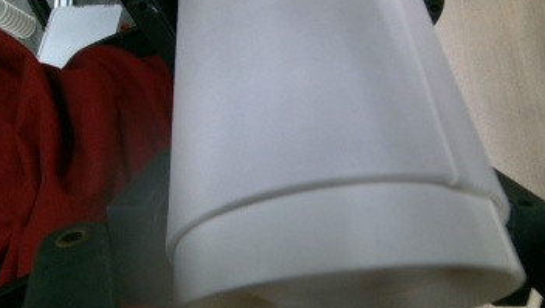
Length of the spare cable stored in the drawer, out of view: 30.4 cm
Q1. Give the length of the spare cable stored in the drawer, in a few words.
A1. 30.4 cm

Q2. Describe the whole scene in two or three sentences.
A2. A smooth white object with a curved lower edge and a raised seam fills the middle of the view, between dark parts that look like gripper hardware. Red fabric lies on the left, and a pale, light brown surface is visible on the right. A few white items can be partly seen in the top left corner.

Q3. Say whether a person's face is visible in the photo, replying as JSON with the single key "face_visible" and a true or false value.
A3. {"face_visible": false}

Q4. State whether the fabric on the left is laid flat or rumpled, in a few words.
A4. Rumpled, with loose folds

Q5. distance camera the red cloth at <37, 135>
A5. 231 millimeters

